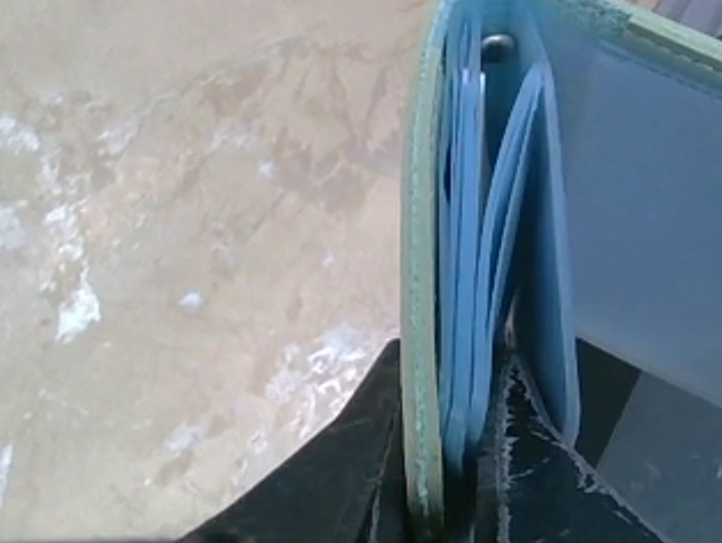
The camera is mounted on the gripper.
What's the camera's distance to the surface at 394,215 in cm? ~48.0 cm
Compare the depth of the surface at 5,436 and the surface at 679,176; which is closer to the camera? The surface at 679,176
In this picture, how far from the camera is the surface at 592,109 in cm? ~12.9 cm
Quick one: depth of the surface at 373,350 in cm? ~45.6 cm
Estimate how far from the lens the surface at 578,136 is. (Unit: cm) ~13.4 cm
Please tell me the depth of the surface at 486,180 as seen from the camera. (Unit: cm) ~11.7 cm
